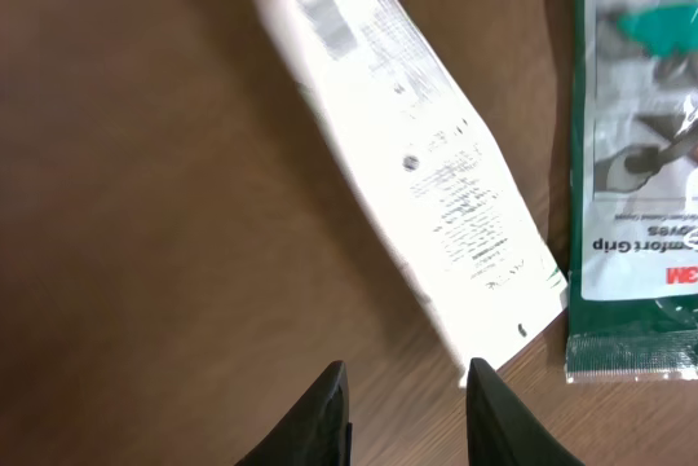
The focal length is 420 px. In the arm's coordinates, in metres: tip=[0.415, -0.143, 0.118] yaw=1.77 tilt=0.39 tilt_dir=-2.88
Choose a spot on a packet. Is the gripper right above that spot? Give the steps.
Packet: pixel (419, 159)
Where the gripper would land: (414, 297)
Error right in the picture ≈ 0.001 m
Error up in the picture ≈ 0.060 m
Picture right, in the arm's axes = (cos(yaw), sin(yaw)) = (cos(1.77), sin(1.77)) = (-0.198, 0.980)
Picture up, in the arm's axes = (-sin(yaw), cos(yaw)) = (-0.980, -0.198)
Move = error right × picture right + error up × picture up = 0.001 × (-0.198, 0.980) + 0.060 × (-0.980, -0.198) = (-0.059, -0.011) m
New position = tip + move = (0.415, -0.143) + (-0.059, -0.011) = (0.356, -0.154) m
Length of the move = √((-0.059)² + (-0.011)²) = 0.060 m
Lined up (within 0.02 m)? 0.060 ≥ 0.02, so no
